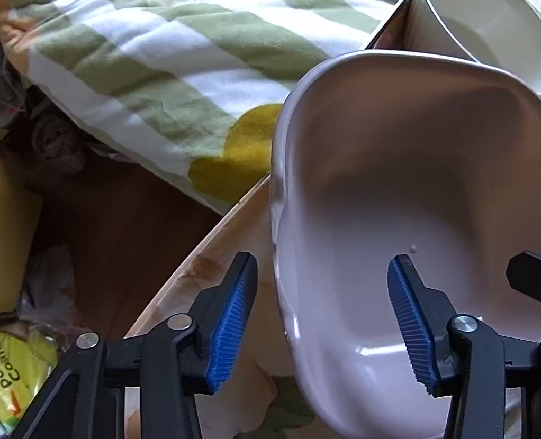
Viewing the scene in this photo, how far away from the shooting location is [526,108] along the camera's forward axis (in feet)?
0.404

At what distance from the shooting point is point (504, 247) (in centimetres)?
15.7

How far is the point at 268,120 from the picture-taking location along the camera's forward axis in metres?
0.408

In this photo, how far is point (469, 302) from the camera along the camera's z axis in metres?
0.160

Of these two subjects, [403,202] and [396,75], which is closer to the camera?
[396,75]

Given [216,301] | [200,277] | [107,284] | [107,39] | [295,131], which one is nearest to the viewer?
[216,301]

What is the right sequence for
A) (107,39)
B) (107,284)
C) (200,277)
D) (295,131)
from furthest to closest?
(107,284), (107,39), (200,277), (295,131)

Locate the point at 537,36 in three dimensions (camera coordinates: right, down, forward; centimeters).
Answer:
(18.9, -13.0, 15.0)

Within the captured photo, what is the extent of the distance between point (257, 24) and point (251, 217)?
1.179 ft

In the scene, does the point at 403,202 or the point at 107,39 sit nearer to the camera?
the point at 403,202

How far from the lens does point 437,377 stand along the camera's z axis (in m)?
0.062

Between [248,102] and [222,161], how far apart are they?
3.31 inches

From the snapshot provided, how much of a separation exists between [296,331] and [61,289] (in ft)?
3.304

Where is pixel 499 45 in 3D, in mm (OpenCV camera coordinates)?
(168, -128, 175)

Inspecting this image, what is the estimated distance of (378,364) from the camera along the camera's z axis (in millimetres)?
146

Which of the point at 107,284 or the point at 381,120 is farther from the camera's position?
the point at 107,284

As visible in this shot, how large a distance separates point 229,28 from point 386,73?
34.9cm

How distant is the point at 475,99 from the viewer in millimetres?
132

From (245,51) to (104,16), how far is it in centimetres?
25.3

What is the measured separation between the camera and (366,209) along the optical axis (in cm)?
16.7

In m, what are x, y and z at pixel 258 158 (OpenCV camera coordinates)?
(-0.016, -0.076, 0.409)

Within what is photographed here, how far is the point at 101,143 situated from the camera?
2.848 feet

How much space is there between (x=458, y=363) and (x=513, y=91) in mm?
137
